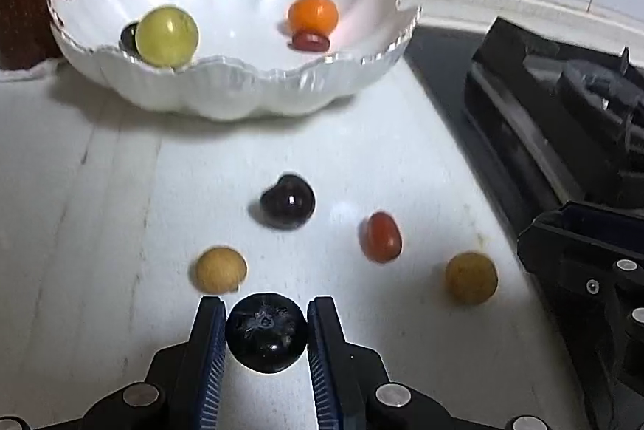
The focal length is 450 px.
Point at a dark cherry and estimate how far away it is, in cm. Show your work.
Location: (285, 202)
Edge pixels: (266, 223), (309, 185)
Apparent size = sqrt((309 - 266)**2 + (223 - 185)**2) = 57 px
Real size ~ 2.9 cm
Depth = focal length * real size / apparent size = 450 * 2.9 / 57 = 22.9 cm
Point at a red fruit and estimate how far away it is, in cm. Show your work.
Location: (381, 235)
Edge pixels: (370, 215), (389, 261)
Apparent size = sqrt((389 - 370)**2 + (261 - 215)**2) = 50 px
Real size ~ 2.6 cm
Depth = focal length * real size / apparent size = 450 * 2.6 / 50 = 23.4 cm
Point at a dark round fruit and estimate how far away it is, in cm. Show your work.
Location: (266, 332)
Edge pixels: (248, 368), (284, 296)
Apparent size = sqrt((284 - 248)**2 + (368 - 296)**2) = 80 px
Real size ~ 2.2 cm
Depth = focal length * real size / apparent size = 450 * 2.2 / 80 = 12.4 cm
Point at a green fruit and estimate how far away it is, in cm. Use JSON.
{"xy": [166, 35], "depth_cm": 31.2}
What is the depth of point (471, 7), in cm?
47.9
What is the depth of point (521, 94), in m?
0.297
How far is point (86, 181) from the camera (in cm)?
25.9
